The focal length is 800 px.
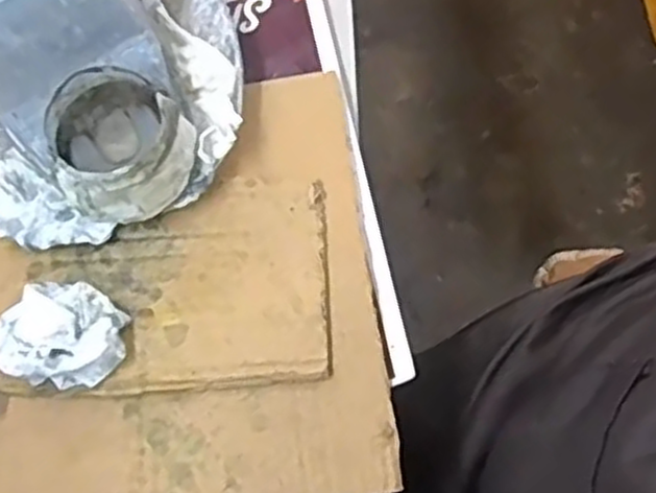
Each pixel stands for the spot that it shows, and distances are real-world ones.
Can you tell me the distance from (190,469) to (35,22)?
25.1 centimetres

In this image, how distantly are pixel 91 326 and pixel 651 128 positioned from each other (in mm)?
1148

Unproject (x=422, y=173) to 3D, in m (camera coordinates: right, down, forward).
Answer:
(0.162, -0.123, 1.342)

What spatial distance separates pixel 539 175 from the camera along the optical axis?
1298mm

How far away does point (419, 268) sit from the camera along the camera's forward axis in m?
1.300

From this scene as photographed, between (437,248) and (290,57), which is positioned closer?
(290,57)

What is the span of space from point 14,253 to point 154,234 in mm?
85

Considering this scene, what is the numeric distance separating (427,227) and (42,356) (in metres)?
0.950

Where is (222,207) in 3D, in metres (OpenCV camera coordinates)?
(-0.063, -0.024, 0.483)

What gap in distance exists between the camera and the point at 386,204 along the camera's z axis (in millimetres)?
1328

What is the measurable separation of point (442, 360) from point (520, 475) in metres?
0.120

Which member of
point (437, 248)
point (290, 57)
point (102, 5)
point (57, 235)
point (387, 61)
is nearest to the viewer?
point (102, 5)

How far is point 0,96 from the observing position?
442mm

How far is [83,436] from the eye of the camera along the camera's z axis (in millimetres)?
454

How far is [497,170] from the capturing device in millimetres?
1315

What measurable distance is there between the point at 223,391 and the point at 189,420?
2.4 centimetres

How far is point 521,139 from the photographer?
4.368 feet

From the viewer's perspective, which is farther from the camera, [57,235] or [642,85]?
[642,85]

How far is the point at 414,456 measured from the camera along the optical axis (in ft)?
1.797

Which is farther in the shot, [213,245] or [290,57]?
[290,57]

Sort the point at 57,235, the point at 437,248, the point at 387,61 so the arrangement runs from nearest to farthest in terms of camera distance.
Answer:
1. the point at 57,235
2. the point at 437,248
3. the point at 387,61

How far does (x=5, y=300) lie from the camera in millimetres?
473

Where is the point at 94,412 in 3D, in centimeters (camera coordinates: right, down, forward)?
(-13.0, 9.2, 45.6)
